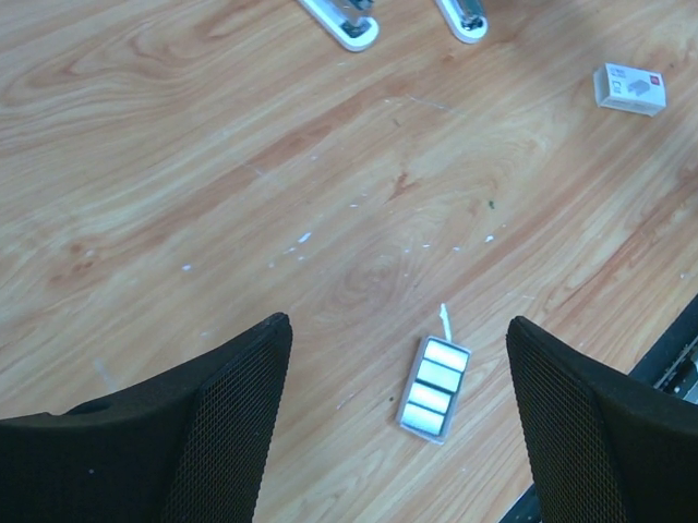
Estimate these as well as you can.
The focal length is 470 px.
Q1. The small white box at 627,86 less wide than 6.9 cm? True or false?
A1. true

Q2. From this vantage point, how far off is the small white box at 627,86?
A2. Close to 37.0 cm.

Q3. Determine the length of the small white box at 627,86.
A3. 5.9 cm or so.

